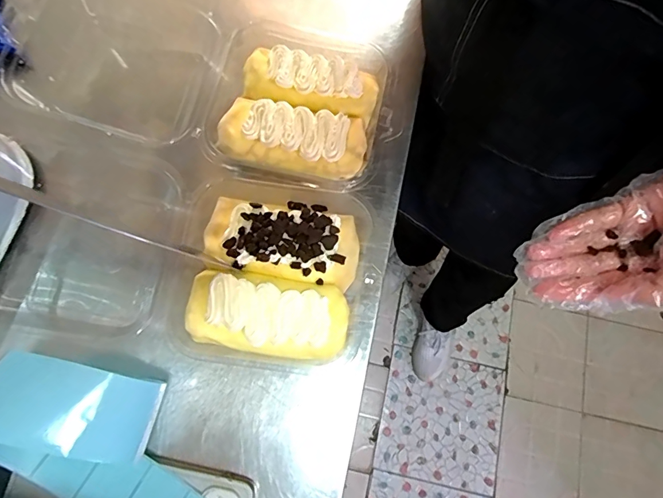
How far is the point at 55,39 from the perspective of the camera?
33.9cm

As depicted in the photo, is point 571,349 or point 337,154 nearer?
point 337,154

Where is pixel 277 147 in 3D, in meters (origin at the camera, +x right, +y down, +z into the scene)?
(-0.042, -0.080, 0.326)

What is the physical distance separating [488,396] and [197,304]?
97.4cm

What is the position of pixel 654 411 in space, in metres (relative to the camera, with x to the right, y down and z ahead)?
(0.833, 0.417, 1.077)

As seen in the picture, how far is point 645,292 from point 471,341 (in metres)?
0.873

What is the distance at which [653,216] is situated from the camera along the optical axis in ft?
0.959

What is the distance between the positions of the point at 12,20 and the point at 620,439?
1381 millimetres

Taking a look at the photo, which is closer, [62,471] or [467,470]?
[62,471]

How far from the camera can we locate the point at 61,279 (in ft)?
1.075

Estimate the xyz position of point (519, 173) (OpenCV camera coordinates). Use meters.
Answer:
(0.187, -0.075, 0.415)

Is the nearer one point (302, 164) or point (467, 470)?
point (302, 164)

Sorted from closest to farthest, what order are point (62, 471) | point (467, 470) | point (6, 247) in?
point (62, 471) → point (6, 247) → point (467, 470)

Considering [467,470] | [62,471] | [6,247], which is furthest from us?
[467,470]

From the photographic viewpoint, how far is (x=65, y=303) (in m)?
0.325

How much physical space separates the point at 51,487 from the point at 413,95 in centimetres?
41.2

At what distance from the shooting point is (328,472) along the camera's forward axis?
0.983ft

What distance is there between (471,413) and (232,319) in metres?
0.951

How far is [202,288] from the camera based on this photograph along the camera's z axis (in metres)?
0.297

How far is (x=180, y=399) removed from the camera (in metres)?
0.309

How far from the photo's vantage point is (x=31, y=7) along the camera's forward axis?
319 millimetres

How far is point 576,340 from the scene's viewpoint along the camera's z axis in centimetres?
110.6

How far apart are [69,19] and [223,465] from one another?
376mm
